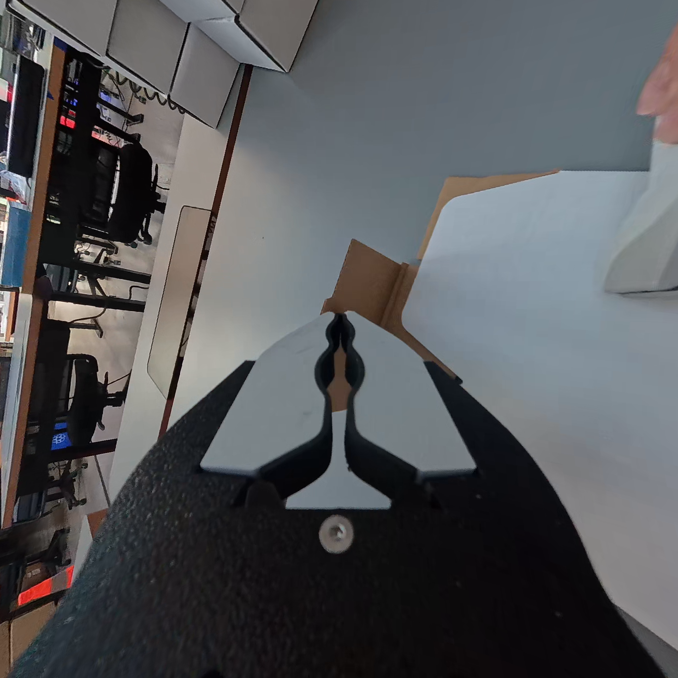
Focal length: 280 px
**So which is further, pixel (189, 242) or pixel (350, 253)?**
Pixel (189, 242)

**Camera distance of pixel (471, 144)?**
About 6.1 in

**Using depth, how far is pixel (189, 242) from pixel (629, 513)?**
About 17.8 in

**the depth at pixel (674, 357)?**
About 4.1 in

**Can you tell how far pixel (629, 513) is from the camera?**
About 4.2 in

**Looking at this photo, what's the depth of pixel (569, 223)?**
About 4.9 in

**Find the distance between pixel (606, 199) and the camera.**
About 4.6 in

